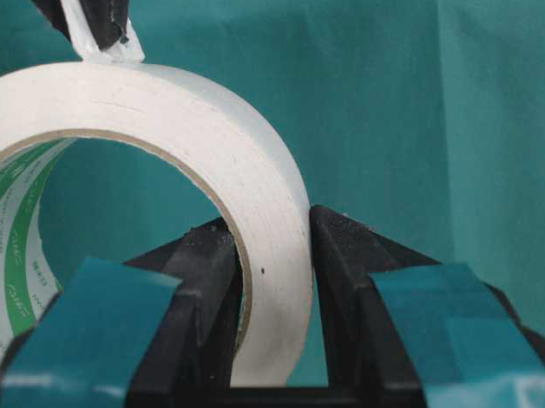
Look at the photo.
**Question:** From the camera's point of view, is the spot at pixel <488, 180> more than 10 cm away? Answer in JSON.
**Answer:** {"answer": true}

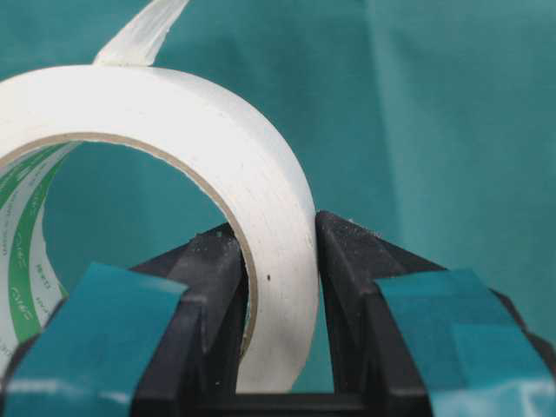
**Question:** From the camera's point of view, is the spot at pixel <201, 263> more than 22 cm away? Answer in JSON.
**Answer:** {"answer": false}

